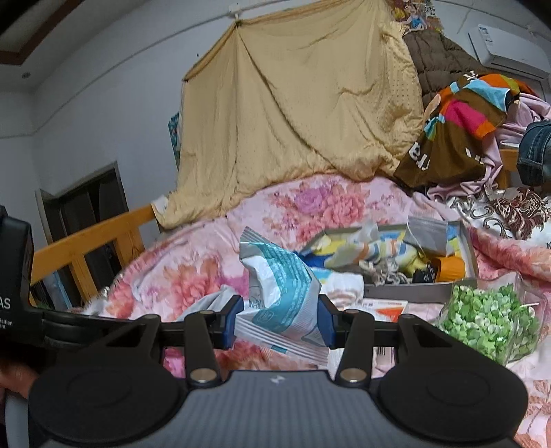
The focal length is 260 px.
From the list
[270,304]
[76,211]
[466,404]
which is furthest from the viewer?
[76,211]

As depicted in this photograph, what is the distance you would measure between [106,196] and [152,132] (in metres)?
0.634

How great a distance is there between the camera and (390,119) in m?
0.856

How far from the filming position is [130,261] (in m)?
0.691

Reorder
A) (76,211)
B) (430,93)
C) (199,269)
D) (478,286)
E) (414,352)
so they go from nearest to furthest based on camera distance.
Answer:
(414,352), (478,286), (199,269), (430,93), (76,211)

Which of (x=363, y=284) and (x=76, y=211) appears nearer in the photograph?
(x=363, y=284)

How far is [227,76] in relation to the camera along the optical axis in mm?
1166

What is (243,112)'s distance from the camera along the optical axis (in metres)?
1.065

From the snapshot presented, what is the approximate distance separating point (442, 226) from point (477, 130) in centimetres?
41.6

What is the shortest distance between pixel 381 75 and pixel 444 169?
56.8 centimetres

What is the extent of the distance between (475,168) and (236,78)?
1.154 meters

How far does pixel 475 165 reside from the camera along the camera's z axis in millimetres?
490

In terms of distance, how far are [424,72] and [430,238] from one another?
774mm

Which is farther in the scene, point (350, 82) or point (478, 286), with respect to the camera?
point (350, 82)

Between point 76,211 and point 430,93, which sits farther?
point 76,211

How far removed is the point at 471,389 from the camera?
0.040 metres

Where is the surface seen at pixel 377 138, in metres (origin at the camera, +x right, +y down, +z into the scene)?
(0.405, -0.416, 0.936)

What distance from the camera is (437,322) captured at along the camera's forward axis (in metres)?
0.235

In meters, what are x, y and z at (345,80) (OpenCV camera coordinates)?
(0.322, -0.764, 1.032)

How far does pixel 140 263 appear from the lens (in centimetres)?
48.3

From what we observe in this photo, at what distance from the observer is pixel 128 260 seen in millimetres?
685

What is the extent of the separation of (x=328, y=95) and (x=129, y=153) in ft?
4.271

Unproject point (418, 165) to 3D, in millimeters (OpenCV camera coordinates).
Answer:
(459, -242, 726)
